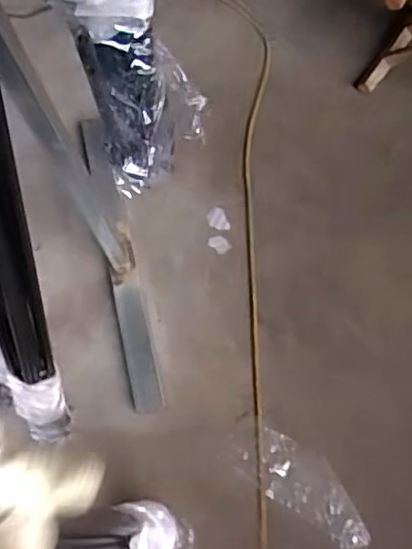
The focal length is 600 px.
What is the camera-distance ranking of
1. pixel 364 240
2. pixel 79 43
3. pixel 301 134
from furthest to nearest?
pixel 301 134
pixel 364 240
pixel 79 43

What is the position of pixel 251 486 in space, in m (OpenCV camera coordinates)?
(0.075, 0.345, 0.966)

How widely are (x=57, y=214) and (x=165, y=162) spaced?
2.493ft

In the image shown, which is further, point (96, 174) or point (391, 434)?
point (96, 174)

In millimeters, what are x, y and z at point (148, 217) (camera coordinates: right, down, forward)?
(-107, -108, 1145)

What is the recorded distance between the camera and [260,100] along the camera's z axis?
122.4cm

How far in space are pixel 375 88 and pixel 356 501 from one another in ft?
2.614

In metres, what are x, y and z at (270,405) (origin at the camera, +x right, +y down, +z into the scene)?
(0.111, 0.225, 1.015)

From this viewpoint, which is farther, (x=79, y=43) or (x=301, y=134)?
(x=301, y=134)

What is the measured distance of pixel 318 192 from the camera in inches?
45.59

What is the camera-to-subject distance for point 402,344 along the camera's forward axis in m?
0.990

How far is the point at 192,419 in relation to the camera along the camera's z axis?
1.008 m

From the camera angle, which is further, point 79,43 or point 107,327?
point 107,327

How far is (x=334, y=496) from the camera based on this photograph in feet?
3.092

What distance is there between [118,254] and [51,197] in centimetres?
18.9

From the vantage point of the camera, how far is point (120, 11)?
36.0 cm

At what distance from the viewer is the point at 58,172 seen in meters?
1.126

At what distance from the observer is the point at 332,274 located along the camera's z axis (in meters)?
1.075

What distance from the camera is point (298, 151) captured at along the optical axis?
3.936ft

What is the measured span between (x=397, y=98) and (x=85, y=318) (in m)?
0.757

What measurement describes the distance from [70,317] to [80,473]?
0.916 meters

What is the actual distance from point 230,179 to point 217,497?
593mm

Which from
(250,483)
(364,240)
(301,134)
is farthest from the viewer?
(301,134)
